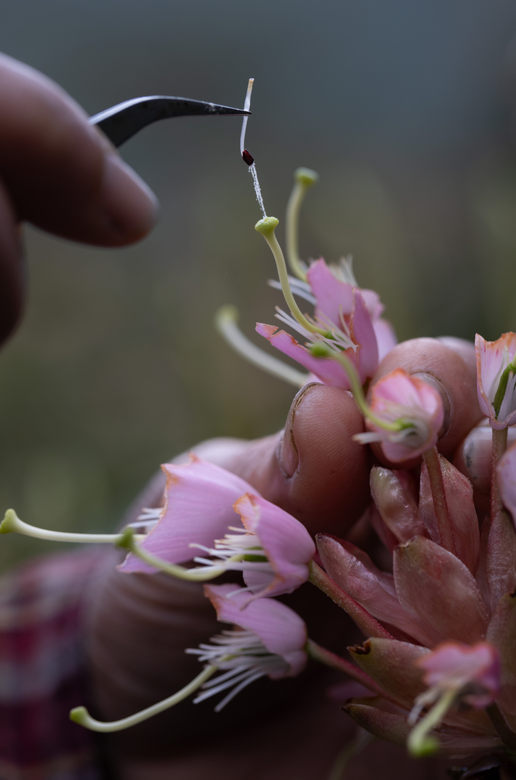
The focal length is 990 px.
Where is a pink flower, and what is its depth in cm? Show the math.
Pixel: (237, 551)
Opposite edges: (164, 508), (308, 562)
Size in the image = √((308 − 164)² + (562 − 508)²) = 154 px
Actual size ≈ 2.5 cm
Depth = focal length × actual size / size in the image = 990 × 2.5 / 154 = 16.1 cm
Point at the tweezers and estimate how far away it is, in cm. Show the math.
Pixel: (152, 112)
Opposite edges: (90, 123), (247, 111)
Size in the image = √((247 − 90)² + (123 − 111)²) = 157 px
Actual size ≈ 3.2 cm
Depth = focal length × actual size / size in the image = 990 × 3.2 / 157 = 20.2 cm
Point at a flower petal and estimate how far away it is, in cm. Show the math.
Pixel: (191, 512)
Opposite edges: (141, 571), (225, 471)
Size in the image = √((225 − 141)² + (571 − 471)²) = 131 px
Actual size ≈ 2.2 cm
Depth = focal length × actual size / size in the image = 990 × 2.2 / 131 = 16.6 cm
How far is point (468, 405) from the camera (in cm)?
18.3
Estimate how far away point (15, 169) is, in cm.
21.5
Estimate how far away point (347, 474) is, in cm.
18.2
